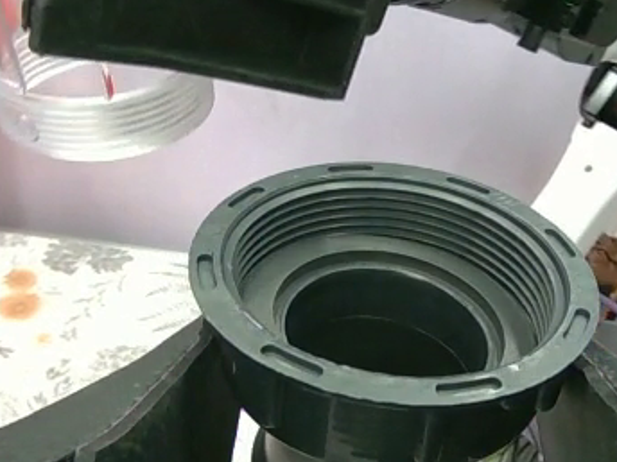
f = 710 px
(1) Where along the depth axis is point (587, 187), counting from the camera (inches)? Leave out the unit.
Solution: 19.8
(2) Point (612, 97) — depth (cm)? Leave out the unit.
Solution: 48.4
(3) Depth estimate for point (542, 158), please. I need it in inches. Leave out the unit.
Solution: 30.3
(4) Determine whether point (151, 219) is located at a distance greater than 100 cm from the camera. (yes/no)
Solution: no
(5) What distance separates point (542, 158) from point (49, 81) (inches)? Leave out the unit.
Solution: 26.9
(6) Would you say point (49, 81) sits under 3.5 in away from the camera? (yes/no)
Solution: no
